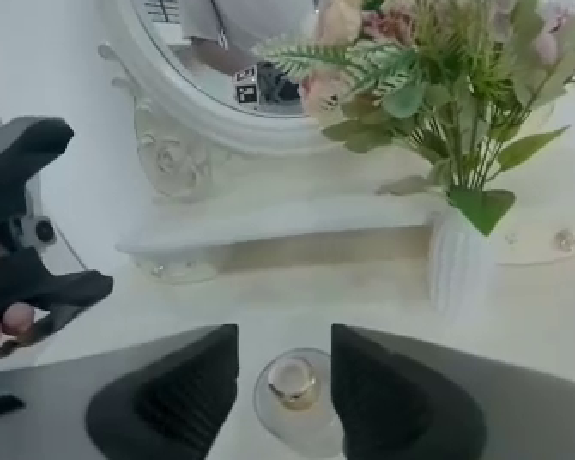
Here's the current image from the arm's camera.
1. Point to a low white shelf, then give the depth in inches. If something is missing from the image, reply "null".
(x=285, y=225), 12.1 inches
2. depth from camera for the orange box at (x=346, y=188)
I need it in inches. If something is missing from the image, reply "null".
null
